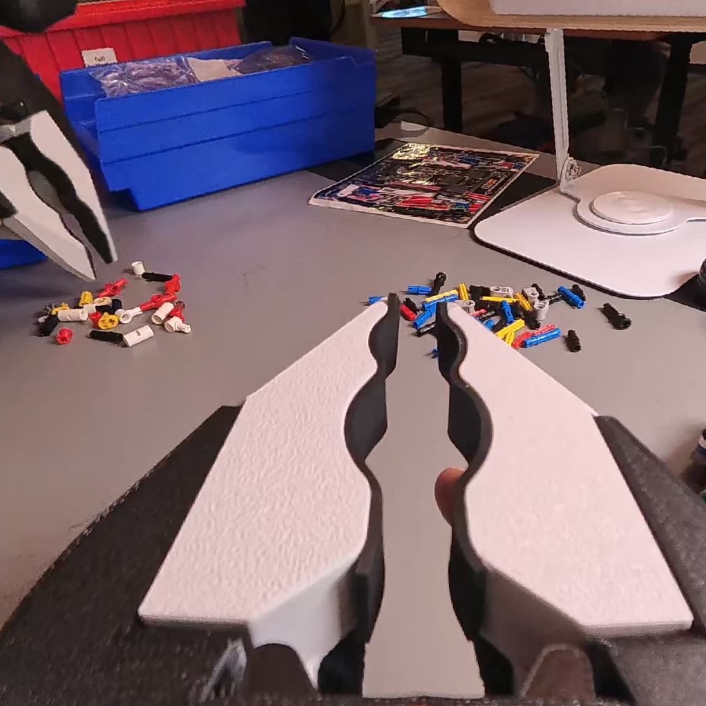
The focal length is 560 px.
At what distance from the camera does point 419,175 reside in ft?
1.85

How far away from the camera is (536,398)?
0.09 m

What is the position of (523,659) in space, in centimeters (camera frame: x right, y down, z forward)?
(2.3, 4.0, 7.1)

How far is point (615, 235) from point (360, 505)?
39.7 cm

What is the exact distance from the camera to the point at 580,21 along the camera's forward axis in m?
0.34

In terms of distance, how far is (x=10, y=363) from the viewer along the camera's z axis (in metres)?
0.37

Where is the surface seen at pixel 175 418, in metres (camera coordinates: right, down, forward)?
(-0.089, 0.034, 0.306)

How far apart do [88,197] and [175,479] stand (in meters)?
0.38

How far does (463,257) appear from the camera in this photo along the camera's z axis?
1.351 feet

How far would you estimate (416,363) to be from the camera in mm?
314

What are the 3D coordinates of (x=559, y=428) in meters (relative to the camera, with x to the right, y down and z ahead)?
(0.035, 0.012, 0.088)

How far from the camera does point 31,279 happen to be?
46.9cm

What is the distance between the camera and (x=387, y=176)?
57.3cm

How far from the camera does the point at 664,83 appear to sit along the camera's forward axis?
66.59 inches
